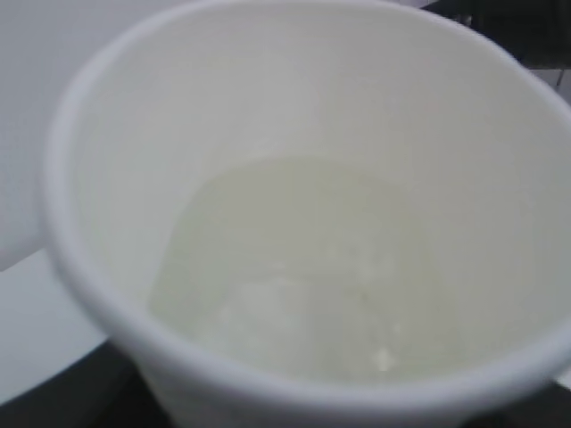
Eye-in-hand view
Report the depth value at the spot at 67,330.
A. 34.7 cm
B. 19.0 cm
A. 34.7 cm
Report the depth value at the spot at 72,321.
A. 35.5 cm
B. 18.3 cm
A. 35.5 cm
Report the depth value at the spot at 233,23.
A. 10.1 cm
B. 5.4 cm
A. 10.1 cm
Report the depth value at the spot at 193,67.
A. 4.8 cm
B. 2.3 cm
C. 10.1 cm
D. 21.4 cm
C. 10.1 cm
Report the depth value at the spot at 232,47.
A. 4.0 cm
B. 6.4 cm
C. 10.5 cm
C. 10.5 cm
